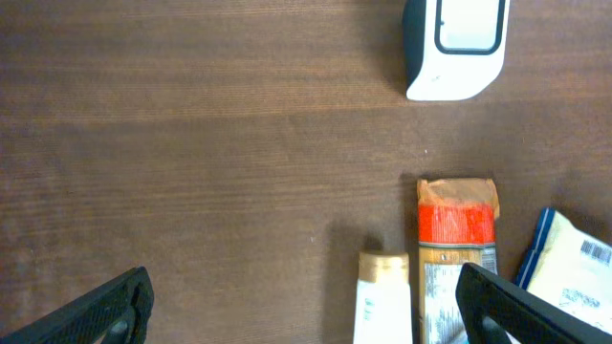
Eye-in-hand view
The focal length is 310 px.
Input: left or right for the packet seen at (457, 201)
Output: right
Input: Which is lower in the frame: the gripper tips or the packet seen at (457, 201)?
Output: the gripper tips
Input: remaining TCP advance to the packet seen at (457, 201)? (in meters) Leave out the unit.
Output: 0.214
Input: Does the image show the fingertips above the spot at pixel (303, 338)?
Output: yes
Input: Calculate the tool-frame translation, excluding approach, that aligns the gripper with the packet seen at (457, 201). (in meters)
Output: right by 0.161; down by 0.100
